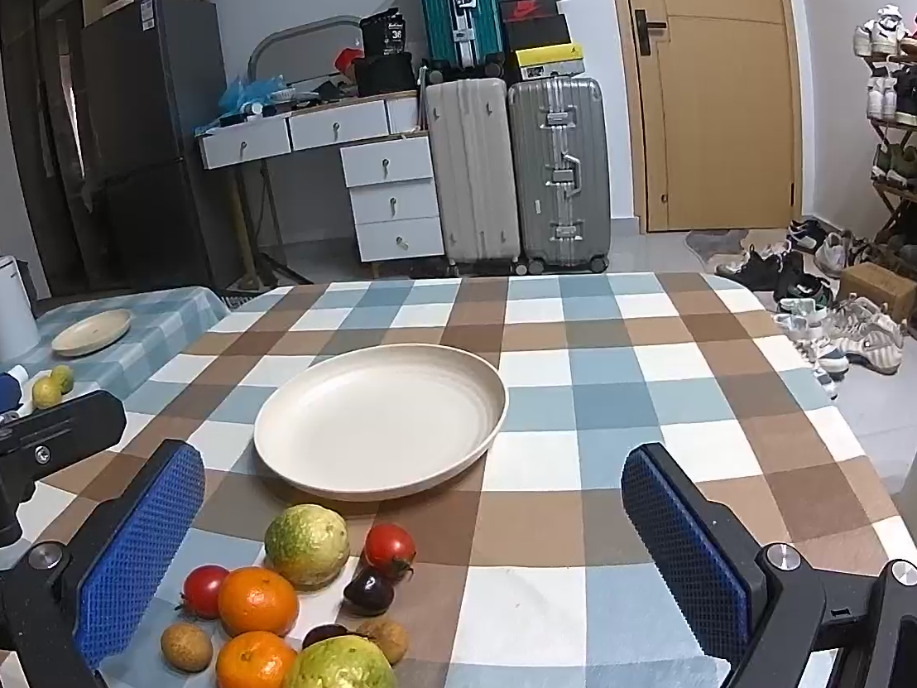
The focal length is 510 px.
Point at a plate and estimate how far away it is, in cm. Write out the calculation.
Pixel: (391, 420)
Edge pixels: (256, 450), (507, 394)
Size in the image = sqrt((507 - 256)**2 + (450 - 394)**2) = 257 px
Actual size ~ 19.5 cm
Depth = focal length * actual size / size in the image = 510 * 19.5 / 257 = 38.7 cm
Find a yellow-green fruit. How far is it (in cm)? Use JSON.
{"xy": [46, 391], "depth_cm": 65.7}
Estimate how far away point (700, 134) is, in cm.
203.9
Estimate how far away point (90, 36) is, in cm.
179.6
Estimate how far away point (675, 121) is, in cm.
204.1
